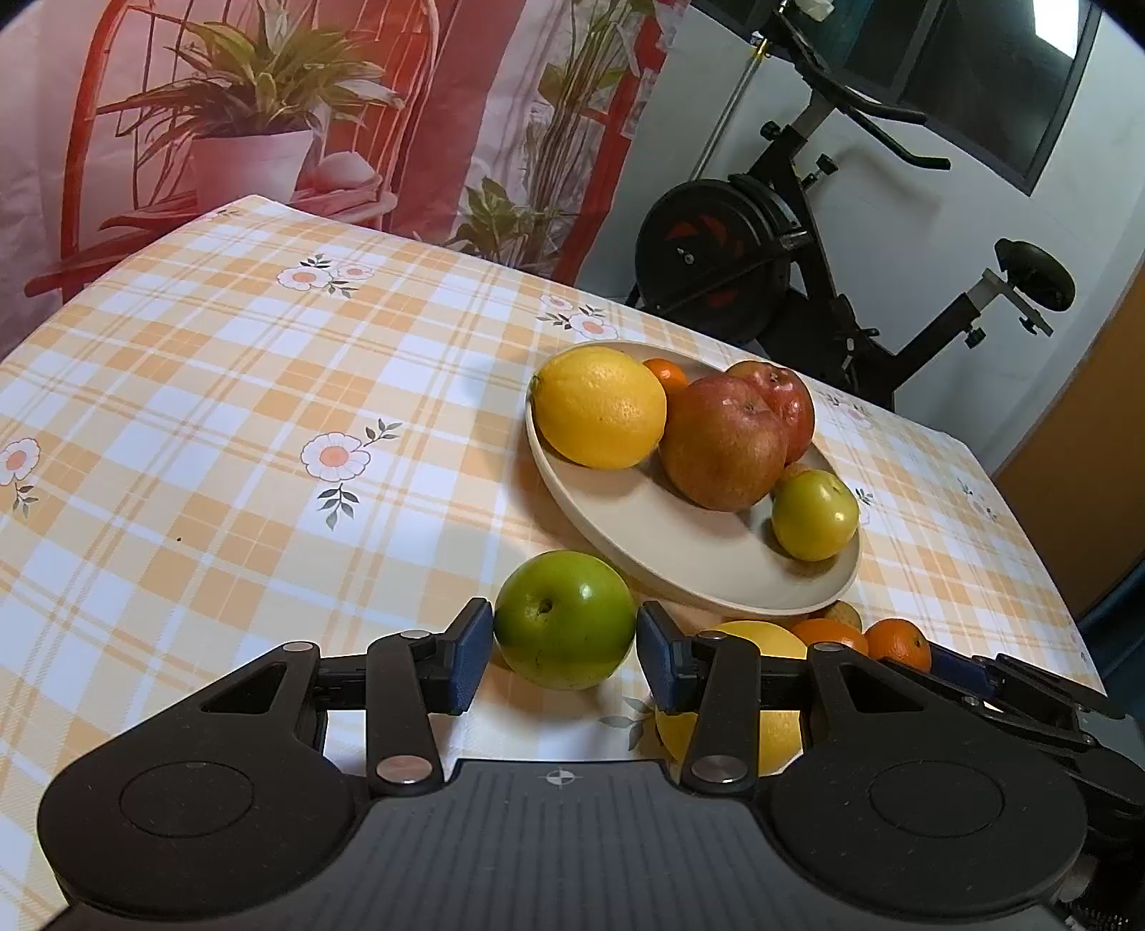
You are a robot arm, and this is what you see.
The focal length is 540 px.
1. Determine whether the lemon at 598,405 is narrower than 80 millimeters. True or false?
true
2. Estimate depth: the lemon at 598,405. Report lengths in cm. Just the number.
23.4
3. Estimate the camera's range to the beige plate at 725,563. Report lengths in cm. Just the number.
24.7
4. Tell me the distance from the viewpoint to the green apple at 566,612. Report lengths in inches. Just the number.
5.6
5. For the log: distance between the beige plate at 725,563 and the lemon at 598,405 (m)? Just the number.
0.096
